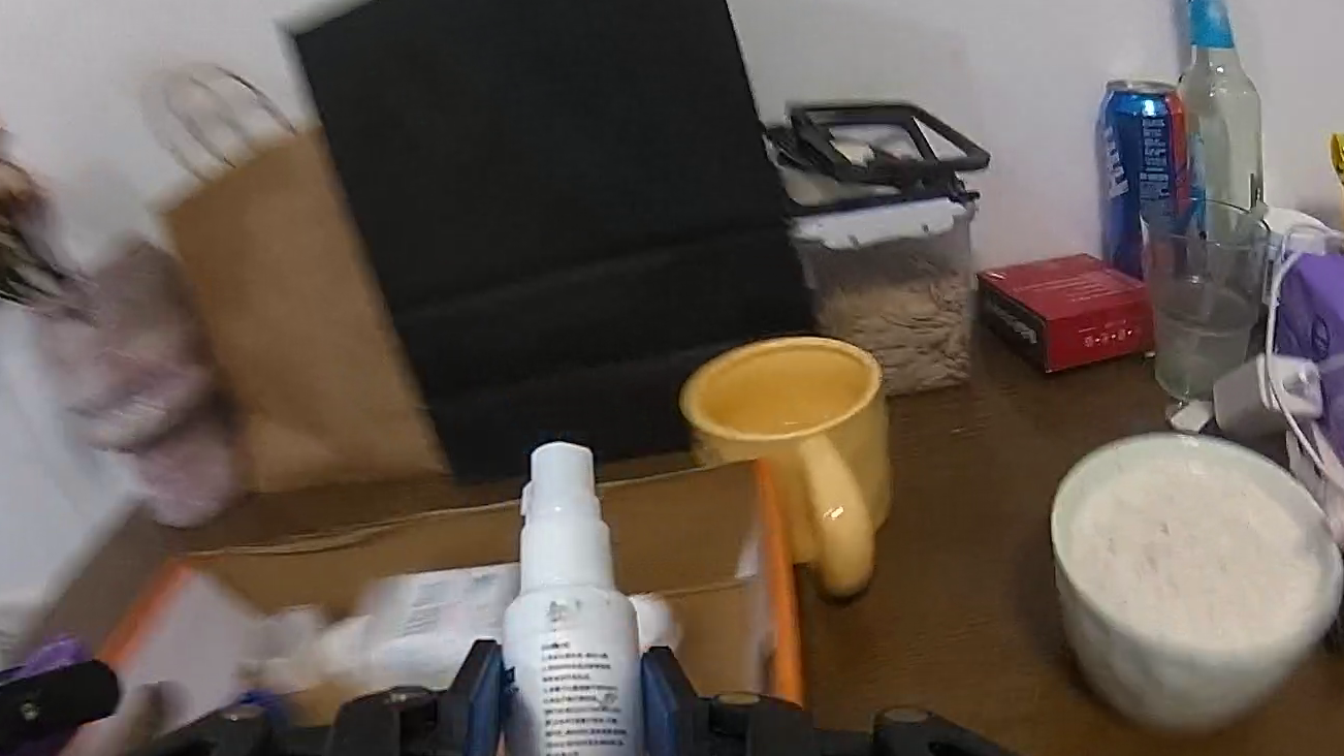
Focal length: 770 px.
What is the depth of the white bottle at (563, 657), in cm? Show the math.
Physical span ~ 2.4 cm
Opposite edges: (505, 661), (638, 653)
Span in the image = sqrt((638 - 505)**2 + (661 - 653)**2) = 133 px
Depth = focal length * physical span / span in the image = 770 * 2.4 / 133 = 13.9 cm
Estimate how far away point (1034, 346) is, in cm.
41.9
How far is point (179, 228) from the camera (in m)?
0.543
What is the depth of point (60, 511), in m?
0.839
